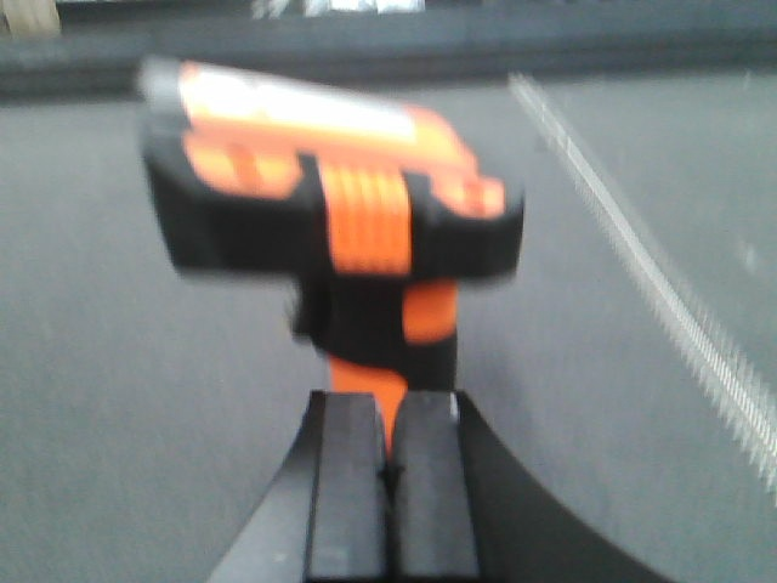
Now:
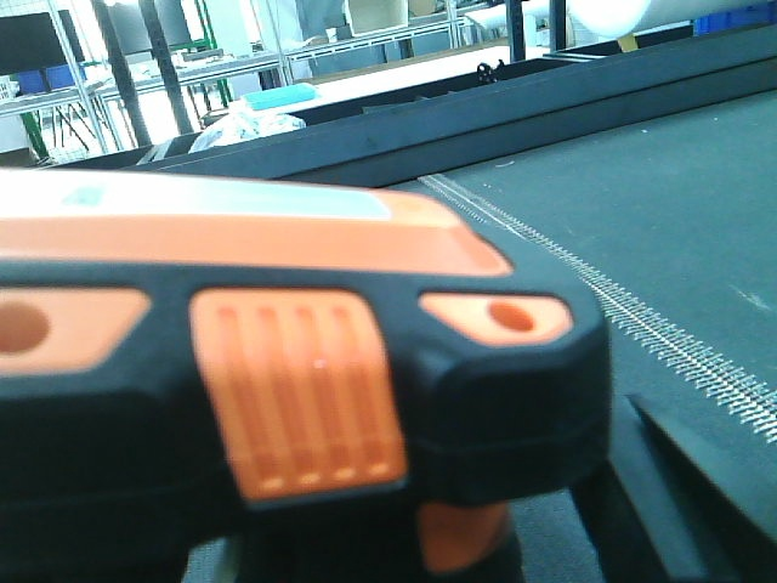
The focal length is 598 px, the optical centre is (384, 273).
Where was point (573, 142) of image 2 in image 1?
[672, 77]
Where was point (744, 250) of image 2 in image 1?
[768, 214]
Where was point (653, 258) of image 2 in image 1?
[683, 203]
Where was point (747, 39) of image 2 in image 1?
out of view
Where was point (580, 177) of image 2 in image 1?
[660, 115]
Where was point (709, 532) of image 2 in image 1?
on the gripper
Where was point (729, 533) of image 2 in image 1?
on the gripper
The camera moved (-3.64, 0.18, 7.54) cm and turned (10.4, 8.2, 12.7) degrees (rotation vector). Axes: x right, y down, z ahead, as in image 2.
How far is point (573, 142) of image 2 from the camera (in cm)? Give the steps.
In image 1: (672, 77)
Lens distortion: small
With the camera's turn undone = (672, 77) rotated by (-10.4, -8.2, -12.7) degrees = (529, 154)
Parallax in x = 529 - 573 = -44 px
Pixels from centre = 529 - 384 = 145 px
Depth = (focal length * move right - pixels from centre * move ahead) / parallax = (598 * (-3.64) - 145 * 7.54) / (-44) = (-2176.72 - 1093.3) / (-44) = -3270.02 / (-44) = 74.3 cm
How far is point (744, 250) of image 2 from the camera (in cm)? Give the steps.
In image 1: (768, 214)
Lens distortion: small
With the camera's turn undone = (768, 214) rotated by (-10.4, -8.2, -12.7) degrees = (645, 255)
Parallax in x = 645 - 744 = -99 px
Pixels from centre = 645 - 384 = 261 px
Depth = (focal length * move right - pixels from centre * move ahead) / parallax = (598 * (-3.64) - 261 * 7.54) / (-99) = (-2176.72 - 1967.94) / (-99) = -4144.66 / (-99) = 41.9 cm
